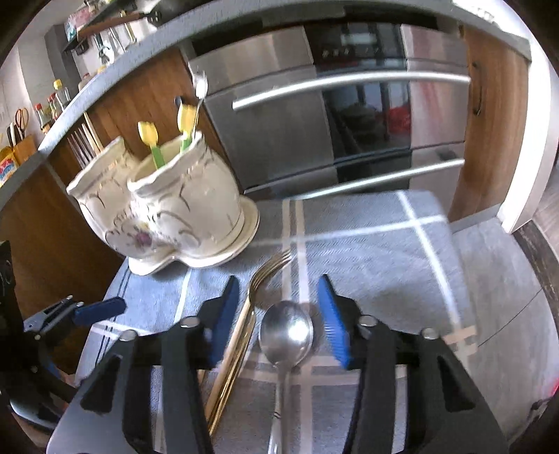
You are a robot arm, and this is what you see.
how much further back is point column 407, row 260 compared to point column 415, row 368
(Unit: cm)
around 10.6 cm

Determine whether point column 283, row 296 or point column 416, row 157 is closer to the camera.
point column 283, row 296

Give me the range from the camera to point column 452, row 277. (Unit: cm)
around 13.2 cm

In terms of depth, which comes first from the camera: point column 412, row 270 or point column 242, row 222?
point column 412, row 270

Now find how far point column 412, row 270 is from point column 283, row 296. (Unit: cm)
around 11.3 cm

